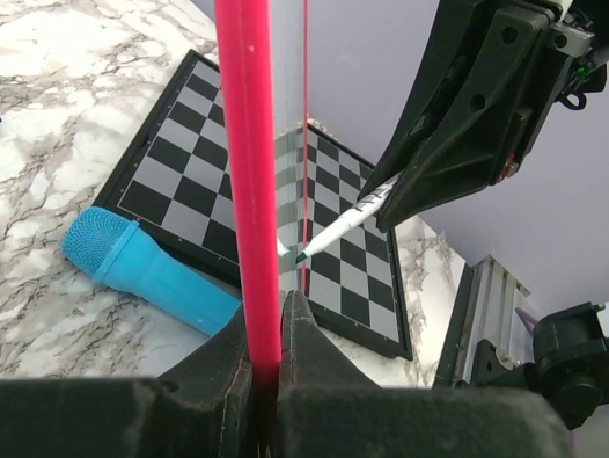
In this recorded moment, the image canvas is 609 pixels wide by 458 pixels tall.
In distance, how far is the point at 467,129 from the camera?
0.769 feet

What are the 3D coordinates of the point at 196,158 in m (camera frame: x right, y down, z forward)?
(-0.105, -0.068, 0.438)

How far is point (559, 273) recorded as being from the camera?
0.69 meters

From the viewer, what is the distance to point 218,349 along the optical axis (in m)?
0.09

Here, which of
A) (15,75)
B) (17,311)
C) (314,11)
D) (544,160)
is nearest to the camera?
(17,311)

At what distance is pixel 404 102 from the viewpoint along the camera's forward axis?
68.7cm

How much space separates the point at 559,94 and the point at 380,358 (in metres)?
0.28

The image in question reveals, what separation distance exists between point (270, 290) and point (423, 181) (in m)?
0.19

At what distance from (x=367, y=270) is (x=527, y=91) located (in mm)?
278

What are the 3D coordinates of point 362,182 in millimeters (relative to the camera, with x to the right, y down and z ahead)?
(78, -62, 616)

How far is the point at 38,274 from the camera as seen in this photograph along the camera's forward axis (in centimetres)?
29.6

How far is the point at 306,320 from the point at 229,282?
0.918ft

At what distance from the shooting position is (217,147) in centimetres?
47.0

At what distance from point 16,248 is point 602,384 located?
48.2cm

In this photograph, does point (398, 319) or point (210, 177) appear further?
point (398, 319)

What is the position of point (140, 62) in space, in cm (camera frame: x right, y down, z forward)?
(-18.9, -19.2, 52.2)

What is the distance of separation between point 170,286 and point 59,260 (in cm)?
8.1

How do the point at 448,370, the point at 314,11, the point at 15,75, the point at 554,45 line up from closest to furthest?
the point at 554,45 → the point at 15,75 → the point at 448,370 → the point at 314,11

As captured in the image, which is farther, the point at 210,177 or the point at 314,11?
the point at 314,11

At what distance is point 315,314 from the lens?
1.315 ft

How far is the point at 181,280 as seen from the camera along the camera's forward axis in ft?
1.04

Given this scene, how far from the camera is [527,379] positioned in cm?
44.2

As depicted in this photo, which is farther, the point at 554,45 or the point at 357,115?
the point at 357,115
